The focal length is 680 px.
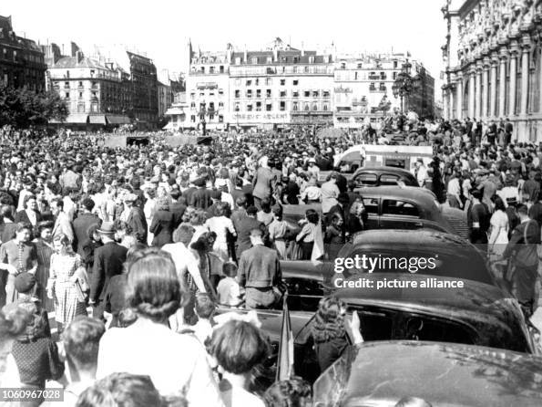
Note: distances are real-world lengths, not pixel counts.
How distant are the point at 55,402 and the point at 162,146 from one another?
39832 mm

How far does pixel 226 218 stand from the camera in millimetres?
11174

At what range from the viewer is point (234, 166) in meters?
20.6

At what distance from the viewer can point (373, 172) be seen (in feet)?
54.1

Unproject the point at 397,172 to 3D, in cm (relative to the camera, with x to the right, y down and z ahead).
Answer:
(307, -76, 1654)

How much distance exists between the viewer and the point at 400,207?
40.4 feet

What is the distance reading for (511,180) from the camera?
49.5 ft

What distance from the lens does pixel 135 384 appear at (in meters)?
2.94

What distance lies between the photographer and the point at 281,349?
17.8 ft

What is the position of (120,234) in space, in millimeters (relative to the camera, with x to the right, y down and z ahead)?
(-1970, 400, 8944)

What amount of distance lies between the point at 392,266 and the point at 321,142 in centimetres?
3924

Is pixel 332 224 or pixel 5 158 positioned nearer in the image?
pixel 332 224

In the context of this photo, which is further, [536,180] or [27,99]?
[27,99]

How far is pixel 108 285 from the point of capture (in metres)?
8.01

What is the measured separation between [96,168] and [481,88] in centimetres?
3754

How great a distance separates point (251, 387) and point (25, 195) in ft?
33.1

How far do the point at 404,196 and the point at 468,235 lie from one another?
203 centimetres

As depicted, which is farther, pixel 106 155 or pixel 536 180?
pixel 106 155

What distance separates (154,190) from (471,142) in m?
23.4

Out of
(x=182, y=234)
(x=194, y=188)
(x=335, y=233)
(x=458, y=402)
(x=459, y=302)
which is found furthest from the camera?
(x=194, y=188)

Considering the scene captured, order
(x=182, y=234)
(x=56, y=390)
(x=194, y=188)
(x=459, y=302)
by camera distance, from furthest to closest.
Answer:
(x=194, y=188) → (x=182, y=234) → (x=459, y=302) → (x=56, y=390)

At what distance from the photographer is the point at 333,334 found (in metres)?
6.02

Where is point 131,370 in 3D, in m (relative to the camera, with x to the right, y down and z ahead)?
(-0.75, 0.90, 3.67)
